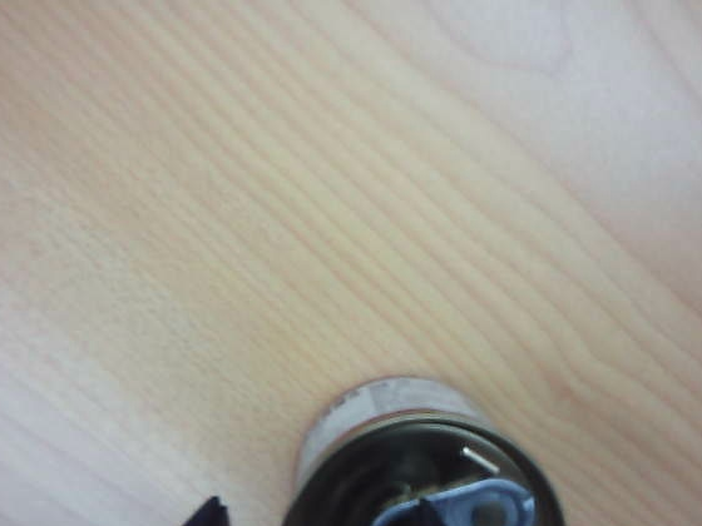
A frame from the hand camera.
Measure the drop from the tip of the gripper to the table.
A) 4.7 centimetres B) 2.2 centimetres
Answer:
A
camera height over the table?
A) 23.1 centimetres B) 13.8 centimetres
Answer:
B
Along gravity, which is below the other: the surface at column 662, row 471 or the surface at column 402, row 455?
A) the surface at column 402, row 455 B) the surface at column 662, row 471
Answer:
B
